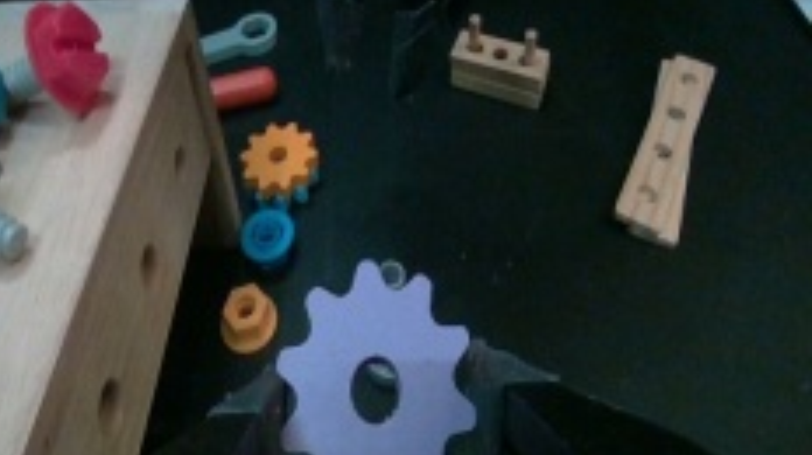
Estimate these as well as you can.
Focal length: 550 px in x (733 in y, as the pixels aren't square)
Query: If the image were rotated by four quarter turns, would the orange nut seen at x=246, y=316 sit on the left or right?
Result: left
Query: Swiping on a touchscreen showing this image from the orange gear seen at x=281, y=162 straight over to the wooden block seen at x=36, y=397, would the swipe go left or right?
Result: left
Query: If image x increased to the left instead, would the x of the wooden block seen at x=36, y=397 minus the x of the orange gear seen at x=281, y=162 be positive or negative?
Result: positive
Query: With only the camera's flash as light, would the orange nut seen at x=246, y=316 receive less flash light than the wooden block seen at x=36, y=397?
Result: yes
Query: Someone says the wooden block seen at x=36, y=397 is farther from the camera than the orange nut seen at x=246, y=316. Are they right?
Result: no
